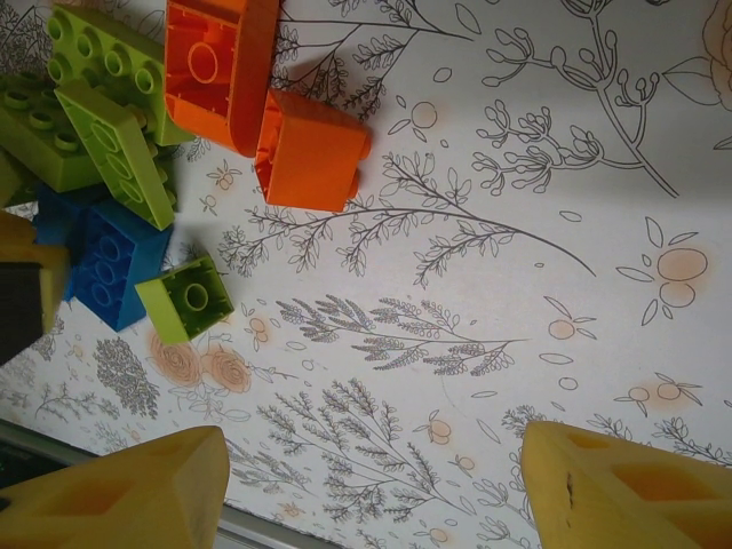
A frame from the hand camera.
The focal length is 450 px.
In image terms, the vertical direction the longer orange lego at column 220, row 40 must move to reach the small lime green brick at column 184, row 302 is down.
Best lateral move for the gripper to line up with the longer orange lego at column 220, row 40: left.
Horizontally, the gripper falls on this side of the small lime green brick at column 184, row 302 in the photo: right
